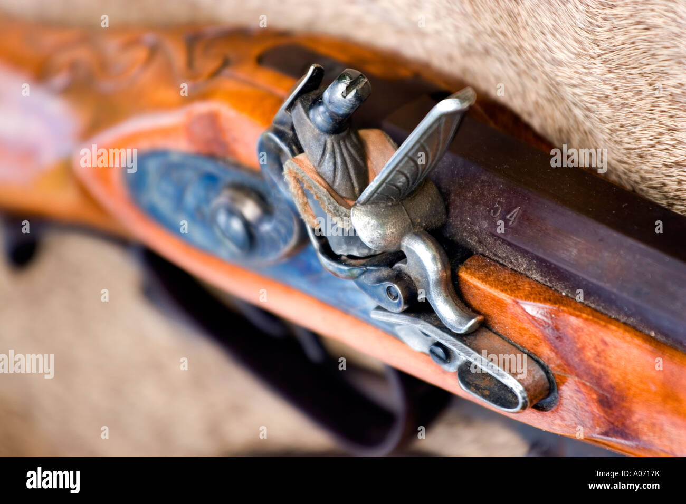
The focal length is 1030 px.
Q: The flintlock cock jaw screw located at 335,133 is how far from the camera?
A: 24.4 centimetres from the camera.
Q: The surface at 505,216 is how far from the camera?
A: 24.4 centimetres from the camera.
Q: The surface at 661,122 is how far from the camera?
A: 23.5 centimetres from the camera.
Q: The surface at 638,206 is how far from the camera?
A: 23.7 centimetres from the camera.
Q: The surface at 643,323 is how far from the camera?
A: 22.9 centimetres from the camera.
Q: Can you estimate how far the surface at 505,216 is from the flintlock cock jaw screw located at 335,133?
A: approx 4.5 centimetres
